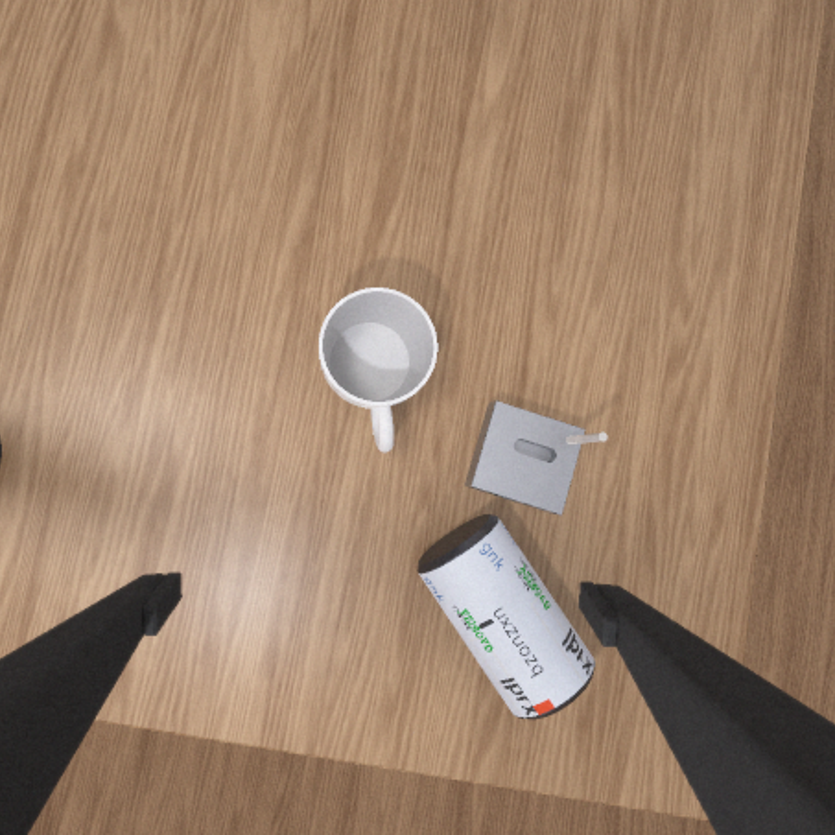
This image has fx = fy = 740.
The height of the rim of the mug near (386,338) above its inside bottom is 7 cm.
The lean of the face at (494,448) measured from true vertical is 89°.
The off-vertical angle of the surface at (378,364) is 90°.
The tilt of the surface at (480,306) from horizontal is 0°.
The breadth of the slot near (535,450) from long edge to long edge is 1 cm.
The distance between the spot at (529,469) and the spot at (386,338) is 14 cm.
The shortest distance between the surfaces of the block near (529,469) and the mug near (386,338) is 6 cm.
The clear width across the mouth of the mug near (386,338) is 7 cm.
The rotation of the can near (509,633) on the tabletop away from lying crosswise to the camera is 56°.
